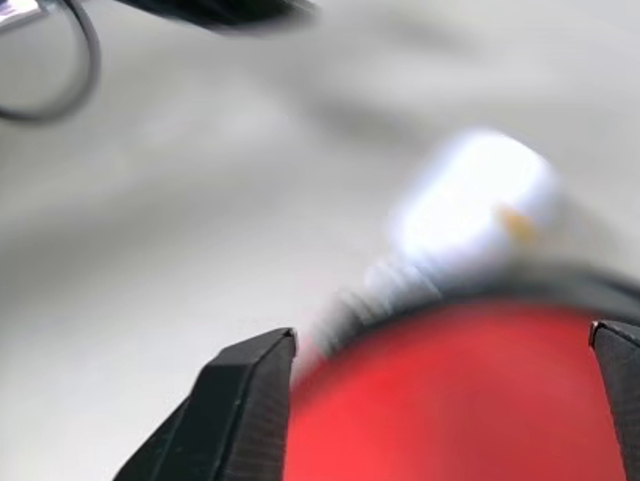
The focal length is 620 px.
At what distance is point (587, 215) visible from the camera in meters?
0.243

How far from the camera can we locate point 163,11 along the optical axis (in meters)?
0.210

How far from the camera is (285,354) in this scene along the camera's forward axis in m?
0.095

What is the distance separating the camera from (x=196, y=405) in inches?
2.92

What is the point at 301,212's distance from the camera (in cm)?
28.6

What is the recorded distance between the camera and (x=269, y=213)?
0.956 ft
